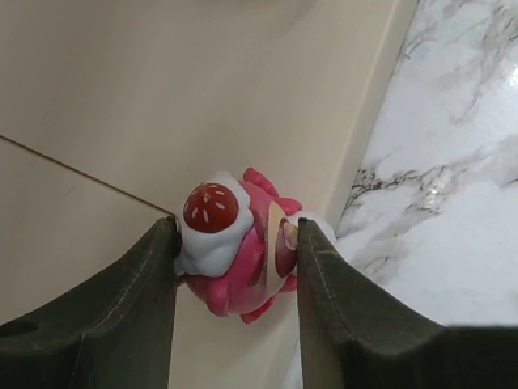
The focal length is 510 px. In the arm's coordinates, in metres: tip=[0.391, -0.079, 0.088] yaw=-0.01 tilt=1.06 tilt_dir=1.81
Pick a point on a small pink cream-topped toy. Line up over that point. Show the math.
Small pink cream-topped toy: at (238, 227)
Going straight down, the gripper lands at: (239, 231)
Error right in the picture ≈ 0.009 m
Error up in the picture ≈ 0.001 m
Picture right, in the arm's axes = (cos(yaw), sin(yaw)) = (cos(-0.01), sin(-0.01)) = (1.000, -0.010)
Picture up, in the arm's axes = (-sin(yaw), cos(yaw)) = (0.010, 1.000)
Move = error right * picture right + error up * picture up = 0.009 * (1.000, -0.010) + 0.001 * (0.010, 1.000) = (0.009, 0.001) m
Goal = tip + move = (0.391, -0.079) + (0.009, 0.001) = (0.400, -0.078) m
Length of the move = sqrt(0.009^2 + 0.001^2) = 0.009 m
Lined up before moving (within 0.02 m)? 0.009 < 0.02, so yes
